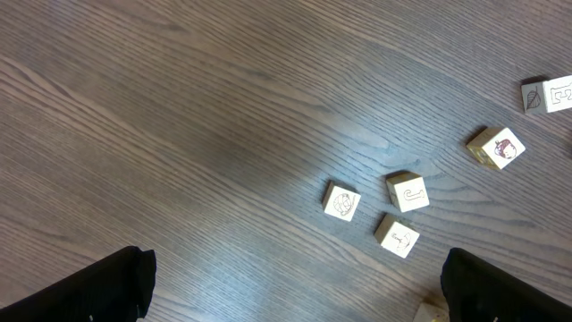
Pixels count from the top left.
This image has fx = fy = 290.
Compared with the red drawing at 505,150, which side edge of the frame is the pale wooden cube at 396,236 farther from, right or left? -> right
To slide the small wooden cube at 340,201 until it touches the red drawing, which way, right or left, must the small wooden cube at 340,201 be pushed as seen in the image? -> right
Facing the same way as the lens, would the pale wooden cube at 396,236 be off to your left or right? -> right
